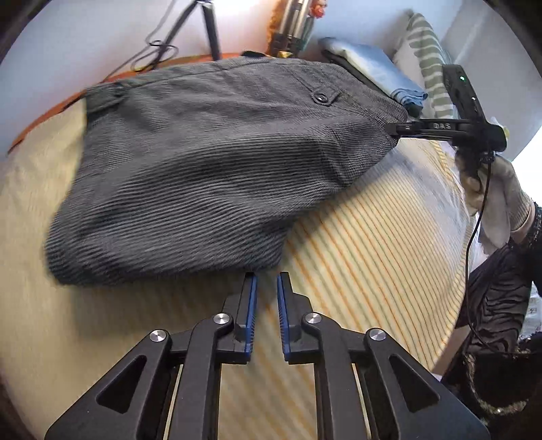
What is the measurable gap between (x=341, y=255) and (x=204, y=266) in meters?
0.10

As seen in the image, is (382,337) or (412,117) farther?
(412,117)

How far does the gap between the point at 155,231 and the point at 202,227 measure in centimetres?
2.9

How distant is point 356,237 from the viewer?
0.515ft

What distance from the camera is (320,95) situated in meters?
0.24

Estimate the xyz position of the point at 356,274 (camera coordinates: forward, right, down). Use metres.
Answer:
(0.141, 0.067, 0.037)

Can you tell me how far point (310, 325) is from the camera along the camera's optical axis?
7.4cm

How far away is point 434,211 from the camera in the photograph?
0.686 feet

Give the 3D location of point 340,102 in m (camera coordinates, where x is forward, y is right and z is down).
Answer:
(0.243, 0.105, -0.174)

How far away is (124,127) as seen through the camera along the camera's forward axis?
16.4 cm

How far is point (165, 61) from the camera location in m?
0.28

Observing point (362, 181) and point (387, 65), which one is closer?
point (362, 181)

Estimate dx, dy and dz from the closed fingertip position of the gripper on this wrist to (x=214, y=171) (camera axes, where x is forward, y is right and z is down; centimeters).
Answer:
(0.5, -3.5, -7.1)

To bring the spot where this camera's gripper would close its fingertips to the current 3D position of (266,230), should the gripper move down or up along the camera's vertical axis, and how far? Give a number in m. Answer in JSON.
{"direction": "up", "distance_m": 0.031}

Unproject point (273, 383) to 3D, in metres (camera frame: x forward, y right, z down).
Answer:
(0.094, 0.004, 0.092)

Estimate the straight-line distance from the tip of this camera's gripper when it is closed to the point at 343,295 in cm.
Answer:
5.6

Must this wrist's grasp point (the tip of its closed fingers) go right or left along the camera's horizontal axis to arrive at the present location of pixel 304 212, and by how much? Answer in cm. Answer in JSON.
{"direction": "right", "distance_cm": 2.9}

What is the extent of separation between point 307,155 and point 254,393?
176 millimetres

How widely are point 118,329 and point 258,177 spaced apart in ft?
0.47

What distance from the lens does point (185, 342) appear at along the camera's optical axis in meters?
0.07

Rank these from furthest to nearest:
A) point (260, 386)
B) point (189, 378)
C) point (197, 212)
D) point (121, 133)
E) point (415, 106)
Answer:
point (415, 106) > point (121, 133) > point (197, 212) > point (260, 386) > point (189, 378)

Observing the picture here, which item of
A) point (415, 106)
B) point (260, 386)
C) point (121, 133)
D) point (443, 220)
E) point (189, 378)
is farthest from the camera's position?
point (415, 106)

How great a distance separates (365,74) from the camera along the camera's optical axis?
14.46 inches

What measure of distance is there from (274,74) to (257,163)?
19.9 centimetres

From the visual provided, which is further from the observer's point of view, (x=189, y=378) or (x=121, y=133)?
(x=121, y=133)

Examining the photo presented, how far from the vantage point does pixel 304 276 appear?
13.4cm

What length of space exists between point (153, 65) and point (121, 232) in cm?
36.9
